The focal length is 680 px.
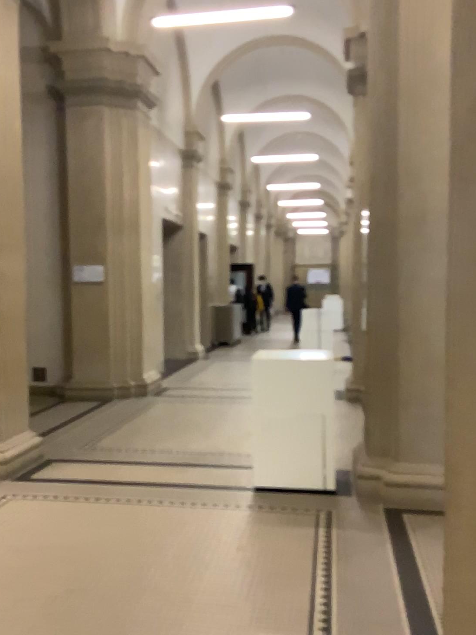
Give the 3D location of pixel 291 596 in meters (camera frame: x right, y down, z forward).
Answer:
(0.26, 1.35, 3.31)

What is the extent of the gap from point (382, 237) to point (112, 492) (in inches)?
105

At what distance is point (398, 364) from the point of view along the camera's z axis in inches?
190

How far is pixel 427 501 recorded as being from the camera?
453 cm

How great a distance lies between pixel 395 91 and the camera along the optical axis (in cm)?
493

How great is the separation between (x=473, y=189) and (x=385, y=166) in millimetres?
3882

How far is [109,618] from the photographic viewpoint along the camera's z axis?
3070 millimetres

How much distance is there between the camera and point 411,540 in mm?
4081

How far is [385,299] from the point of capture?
490 cm

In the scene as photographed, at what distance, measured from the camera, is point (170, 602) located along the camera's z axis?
127 inches

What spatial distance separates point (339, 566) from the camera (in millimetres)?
3661

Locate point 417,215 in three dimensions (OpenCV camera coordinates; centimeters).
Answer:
(123, -70, 472)

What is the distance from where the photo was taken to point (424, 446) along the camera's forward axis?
186 inches

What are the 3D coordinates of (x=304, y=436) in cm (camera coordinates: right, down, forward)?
(48, 87, 500)
